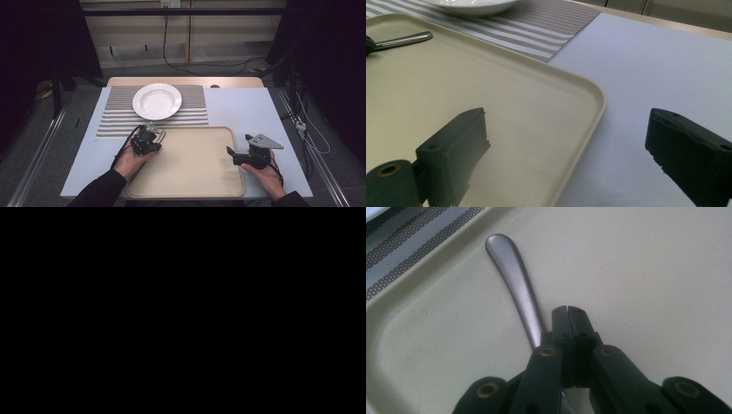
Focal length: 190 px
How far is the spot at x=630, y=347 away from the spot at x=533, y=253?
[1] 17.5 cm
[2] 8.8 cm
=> [2]
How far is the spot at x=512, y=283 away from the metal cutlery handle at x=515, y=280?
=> 0.3 cm.
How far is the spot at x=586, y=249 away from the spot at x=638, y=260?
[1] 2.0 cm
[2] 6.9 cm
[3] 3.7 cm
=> [3]
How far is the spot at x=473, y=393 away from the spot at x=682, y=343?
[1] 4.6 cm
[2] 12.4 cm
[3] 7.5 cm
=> [2]
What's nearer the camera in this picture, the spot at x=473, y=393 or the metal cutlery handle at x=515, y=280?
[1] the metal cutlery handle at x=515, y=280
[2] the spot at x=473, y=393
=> [2]
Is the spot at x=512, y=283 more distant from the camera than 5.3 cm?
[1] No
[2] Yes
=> [2]
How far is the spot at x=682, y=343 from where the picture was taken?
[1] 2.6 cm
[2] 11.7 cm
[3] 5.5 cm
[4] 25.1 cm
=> [2]
